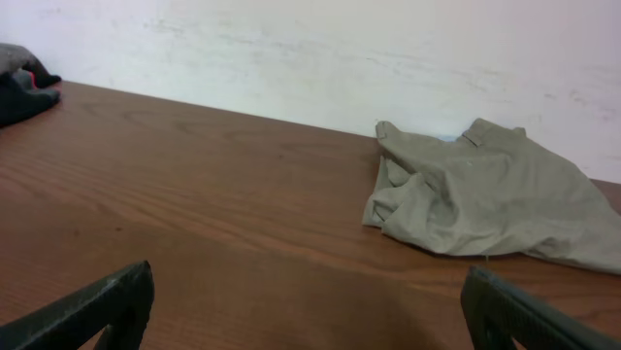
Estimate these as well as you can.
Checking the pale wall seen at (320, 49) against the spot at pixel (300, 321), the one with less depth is the spot at pixel (300, 321).
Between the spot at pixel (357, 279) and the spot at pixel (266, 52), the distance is 43.4 centimeters.
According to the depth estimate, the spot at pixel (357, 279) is 31.1 centimeters from the camera.
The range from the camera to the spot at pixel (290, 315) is 26.9 centimeters.
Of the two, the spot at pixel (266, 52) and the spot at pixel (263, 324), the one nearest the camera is the spot at pixel (263, 324).
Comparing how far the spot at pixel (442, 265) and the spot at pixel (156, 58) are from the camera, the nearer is the spot at pixel (442, 265).
